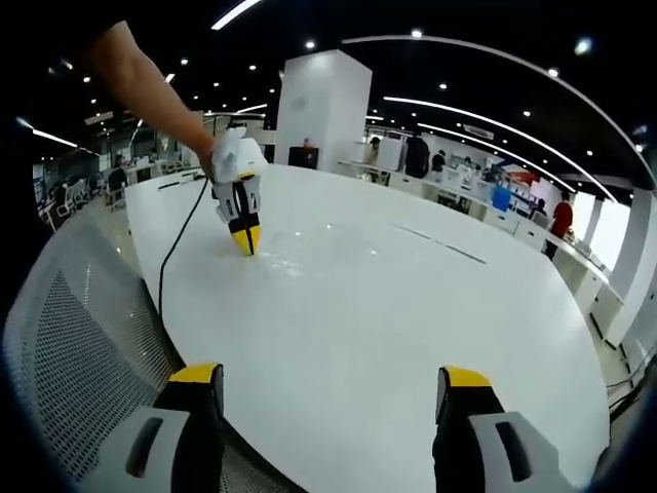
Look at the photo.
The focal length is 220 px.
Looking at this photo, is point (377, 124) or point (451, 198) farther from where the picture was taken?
point (377, 124)
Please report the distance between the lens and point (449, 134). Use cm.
429
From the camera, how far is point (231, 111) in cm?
457
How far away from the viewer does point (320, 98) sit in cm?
216
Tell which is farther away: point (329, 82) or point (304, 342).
point (329, 82)
